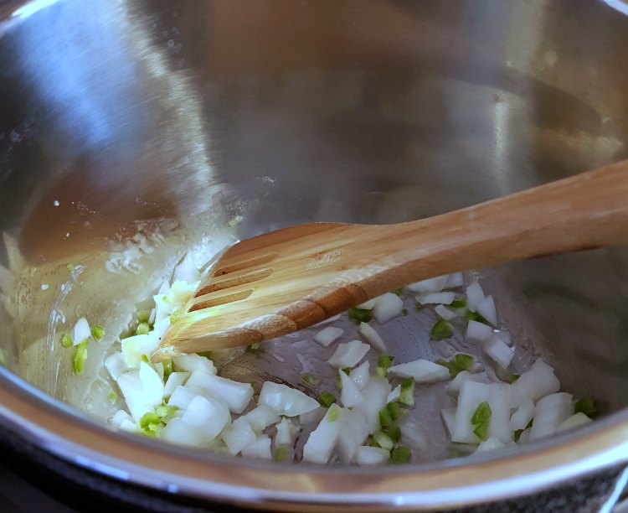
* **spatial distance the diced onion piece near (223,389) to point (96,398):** 37 mm
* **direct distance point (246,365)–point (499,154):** 102 mm
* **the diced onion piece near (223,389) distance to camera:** 308 mm
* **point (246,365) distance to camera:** 324 mm
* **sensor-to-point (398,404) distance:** 312 mm
